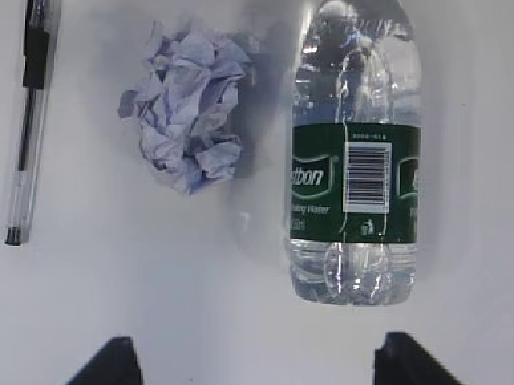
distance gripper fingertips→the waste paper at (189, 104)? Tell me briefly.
The distance separating the waste paper at (189, 104) from the fingertips is 189 mm.
